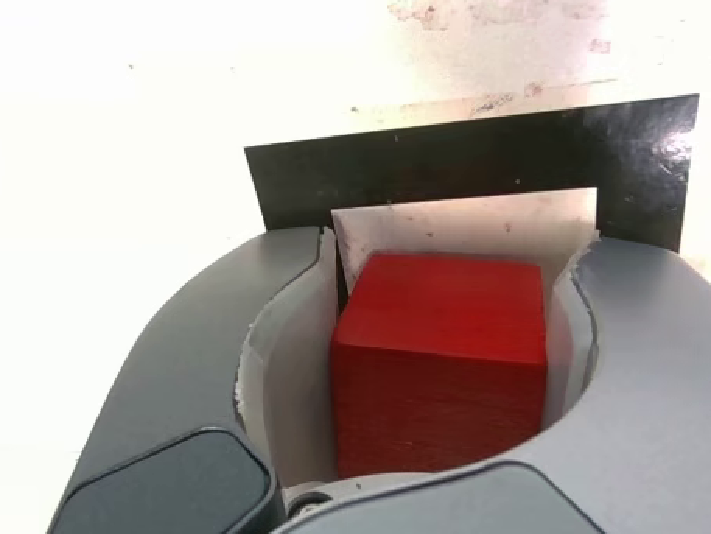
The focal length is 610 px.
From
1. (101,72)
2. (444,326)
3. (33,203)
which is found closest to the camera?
(444,326)

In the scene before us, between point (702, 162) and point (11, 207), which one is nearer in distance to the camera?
point (702, 162)

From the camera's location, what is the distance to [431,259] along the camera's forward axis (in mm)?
145

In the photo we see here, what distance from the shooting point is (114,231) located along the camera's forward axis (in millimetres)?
166

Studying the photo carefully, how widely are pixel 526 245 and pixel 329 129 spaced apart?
0.177ft

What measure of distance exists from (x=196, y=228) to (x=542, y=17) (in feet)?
0.314

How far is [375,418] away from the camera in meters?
0.120

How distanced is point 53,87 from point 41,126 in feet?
0.040

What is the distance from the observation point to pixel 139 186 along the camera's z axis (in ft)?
0.515

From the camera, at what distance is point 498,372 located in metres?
0.110

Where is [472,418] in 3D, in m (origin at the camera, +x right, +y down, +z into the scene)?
(0.022, 0.029, 0.115)

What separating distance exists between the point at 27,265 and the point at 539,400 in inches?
5.92

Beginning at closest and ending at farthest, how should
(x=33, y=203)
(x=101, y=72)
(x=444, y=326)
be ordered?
(x=444, y=326)
(x=101, y=72)
(x=33, y=203)

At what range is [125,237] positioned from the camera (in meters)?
0.166

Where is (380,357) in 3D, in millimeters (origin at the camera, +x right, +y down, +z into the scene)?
(5, 17, 114)

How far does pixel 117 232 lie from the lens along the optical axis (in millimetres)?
166

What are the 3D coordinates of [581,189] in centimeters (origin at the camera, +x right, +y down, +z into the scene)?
(5.0, -1.7, 13.7)

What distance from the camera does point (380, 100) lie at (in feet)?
0.442

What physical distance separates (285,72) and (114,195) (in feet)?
0.195

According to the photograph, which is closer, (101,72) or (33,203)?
(101,72)

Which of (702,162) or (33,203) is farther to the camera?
(33,203)

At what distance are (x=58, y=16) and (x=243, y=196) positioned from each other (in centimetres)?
5.8

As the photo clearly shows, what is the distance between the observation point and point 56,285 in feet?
0.592
